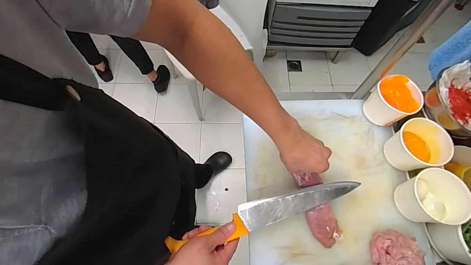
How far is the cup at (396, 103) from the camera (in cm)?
54.1
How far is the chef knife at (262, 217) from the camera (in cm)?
43.3
